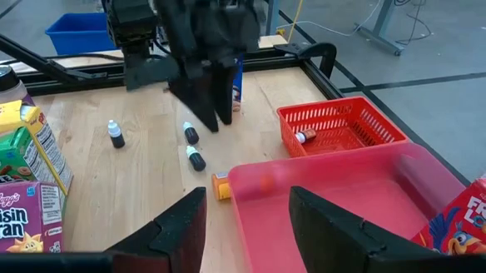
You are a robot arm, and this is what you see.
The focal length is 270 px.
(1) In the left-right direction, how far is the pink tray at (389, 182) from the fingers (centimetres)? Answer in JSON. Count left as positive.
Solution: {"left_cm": -22.4}
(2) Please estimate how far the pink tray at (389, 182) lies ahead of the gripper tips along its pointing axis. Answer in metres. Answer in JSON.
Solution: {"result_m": 0.239}
